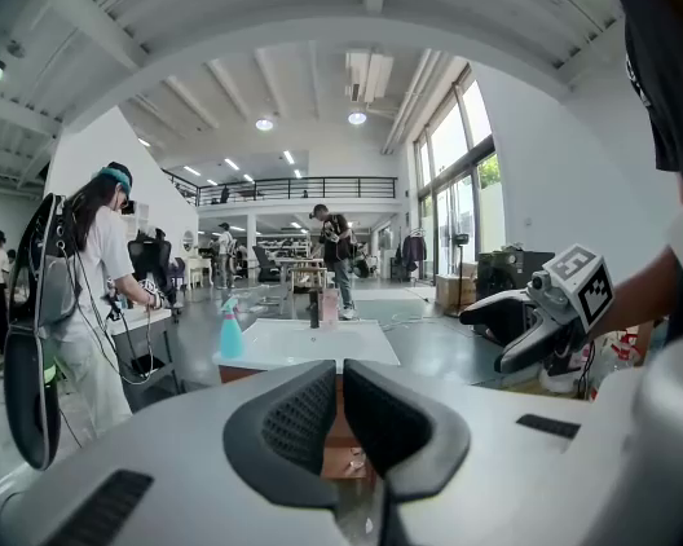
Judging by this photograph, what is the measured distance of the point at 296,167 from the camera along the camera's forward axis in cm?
706.7

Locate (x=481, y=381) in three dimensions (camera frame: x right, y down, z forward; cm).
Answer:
(105.0, 82.1, 117.9)

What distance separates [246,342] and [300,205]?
6772 millimetres

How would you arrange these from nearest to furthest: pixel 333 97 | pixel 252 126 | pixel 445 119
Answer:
1. pixel 445 119
2. pixel 333 97
3. pixel 252 126

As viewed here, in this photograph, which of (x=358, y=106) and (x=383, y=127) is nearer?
(x=358, y=106)

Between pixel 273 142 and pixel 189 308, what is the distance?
652.4 cm

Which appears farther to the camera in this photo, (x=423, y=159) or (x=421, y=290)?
(x=423, y=159)

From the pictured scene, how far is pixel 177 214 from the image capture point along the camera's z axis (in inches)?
169.29

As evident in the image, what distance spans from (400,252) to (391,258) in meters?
0.558

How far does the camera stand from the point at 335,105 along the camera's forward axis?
5288mm

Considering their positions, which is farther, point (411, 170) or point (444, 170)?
point (411, 170)

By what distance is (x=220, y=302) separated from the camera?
3534mm

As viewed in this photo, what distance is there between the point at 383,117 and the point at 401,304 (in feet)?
21.076

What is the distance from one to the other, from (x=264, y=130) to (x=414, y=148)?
5309mm

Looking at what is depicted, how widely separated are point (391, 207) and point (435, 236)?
2.373 meters

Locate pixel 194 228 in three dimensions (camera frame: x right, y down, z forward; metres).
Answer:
(-4.632, -1.382, 5.218)

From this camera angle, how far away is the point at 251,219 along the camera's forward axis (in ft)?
22.434

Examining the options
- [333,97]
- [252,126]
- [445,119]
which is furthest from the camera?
[252,126]

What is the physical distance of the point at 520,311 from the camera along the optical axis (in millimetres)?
211

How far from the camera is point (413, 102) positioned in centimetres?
414.1

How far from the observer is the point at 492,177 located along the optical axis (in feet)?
9.435

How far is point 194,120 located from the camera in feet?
17.604

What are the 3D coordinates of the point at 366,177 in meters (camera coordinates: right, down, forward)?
(0.942, -3.554, 6.784)
